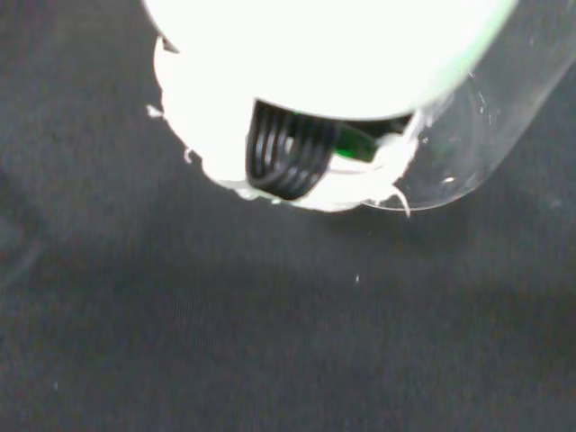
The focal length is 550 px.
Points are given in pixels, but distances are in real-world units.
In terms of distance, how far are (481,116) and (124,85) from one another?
0.404ft

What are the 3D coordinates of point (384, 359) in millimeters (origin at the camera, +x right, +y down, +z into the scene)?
(24, 36, 141)

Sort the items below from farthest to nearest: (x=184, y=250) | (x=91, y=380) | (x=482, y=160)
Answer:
(x=482, y=160) > (x=184, y=250) > (x=91, y=380)

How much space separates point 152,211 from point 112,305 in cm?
3.1

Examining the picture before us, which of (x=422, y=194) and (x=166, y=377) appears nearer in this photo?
(x=166, y=377)

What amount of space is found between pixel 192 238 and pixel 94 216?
0.094 ft

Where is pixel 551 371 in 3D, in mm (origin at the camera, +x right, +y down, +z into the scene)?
(67, 40, 142)

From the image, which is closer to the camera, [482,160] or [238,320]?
[238,320]

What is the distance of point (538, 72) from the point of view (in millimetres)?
208

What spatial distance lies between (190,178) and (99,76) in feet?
0.18

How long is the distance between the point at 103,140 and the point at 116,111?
0.01 m

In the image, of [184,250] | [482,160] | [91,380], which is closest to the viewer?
[91,380]

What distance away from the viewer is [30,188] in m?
0.16

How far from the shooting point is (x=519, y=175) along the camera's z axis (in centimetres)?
17.9

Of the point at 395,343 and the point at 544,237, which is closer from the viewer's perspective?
the point at 395,343

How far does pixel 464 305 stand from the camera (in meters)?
0.15

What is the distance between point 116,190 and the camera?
164mm

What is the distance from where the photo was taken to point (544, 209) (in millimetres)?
172

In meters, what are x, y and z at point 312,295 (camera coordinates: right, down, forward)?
(0.006, 0.021, 0.149)

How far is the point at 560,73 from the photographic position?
0.21m

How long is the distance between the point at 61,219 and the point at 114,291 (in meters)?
0.03

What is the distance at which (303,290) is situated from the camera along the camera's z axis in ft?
0.49

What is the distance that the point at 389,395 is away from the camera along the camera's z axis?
135 millimetres
